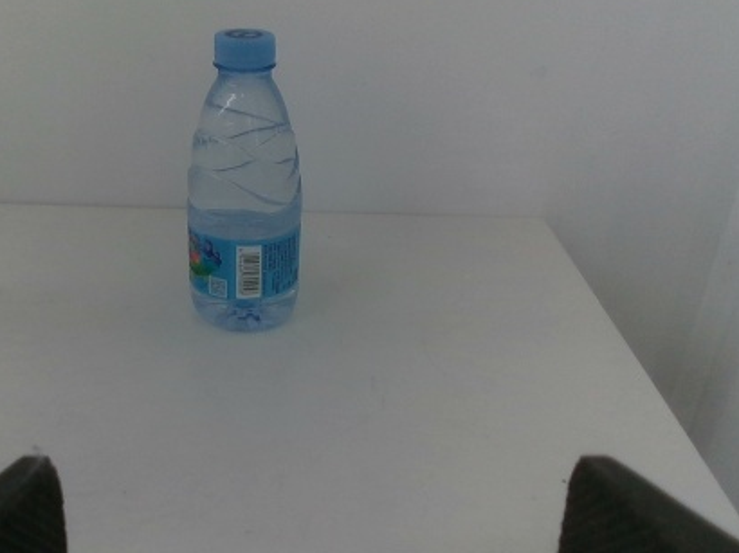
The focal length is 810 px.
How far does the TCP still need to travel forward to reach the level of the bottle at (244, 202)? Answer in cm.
Roughly 33.4 cm.
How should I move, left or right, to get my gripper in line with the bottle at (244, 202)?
Left, no doubt.
